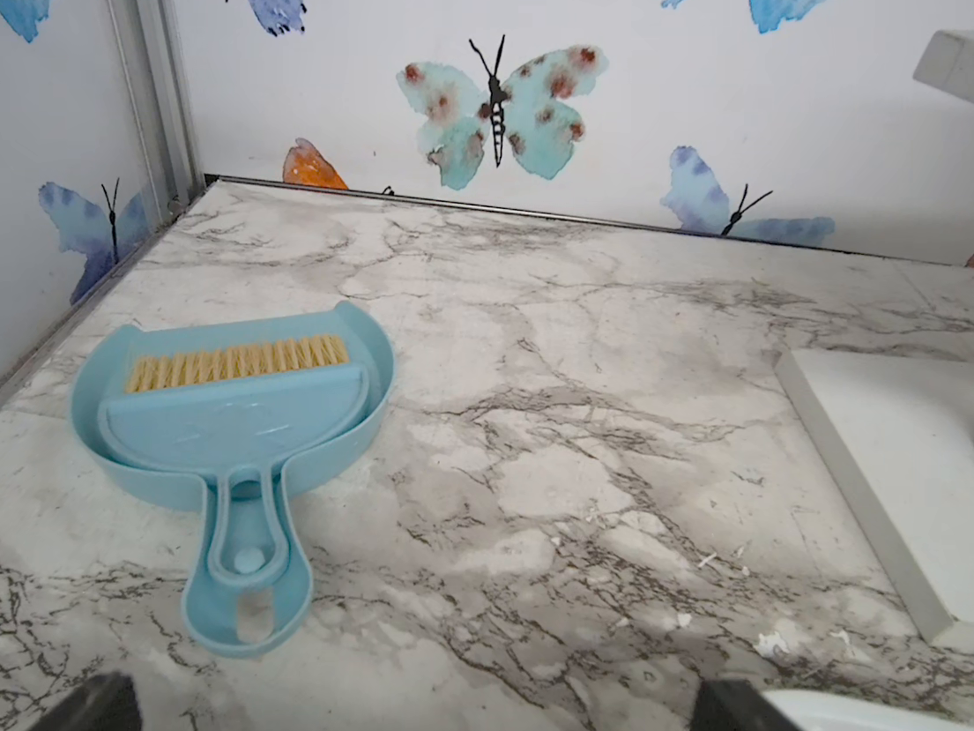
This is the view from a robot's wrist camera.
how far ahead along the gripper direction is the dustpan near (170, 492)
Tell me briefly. About 12.3 cm along the axis.
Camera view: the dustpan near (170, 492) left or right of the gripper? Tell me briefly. Left!
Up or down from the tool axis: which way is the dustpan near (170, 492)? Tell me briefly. Go down.
